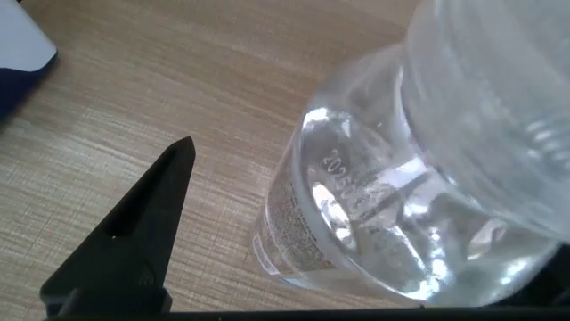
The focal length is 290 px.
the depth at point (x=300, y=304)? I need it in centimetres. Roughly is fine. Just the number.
19
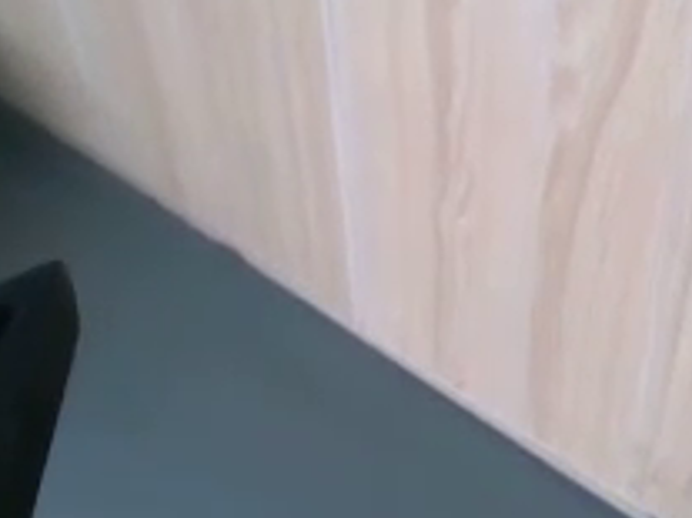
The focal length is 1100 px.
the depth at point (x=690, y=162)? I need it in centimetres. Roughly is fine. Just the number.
73
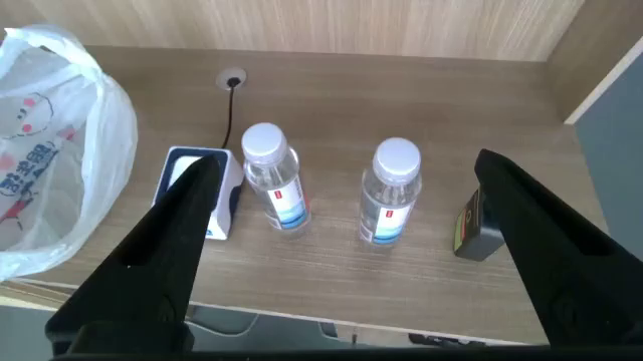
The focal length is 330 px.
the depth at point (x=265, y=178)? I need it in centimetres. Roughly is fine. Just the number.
31
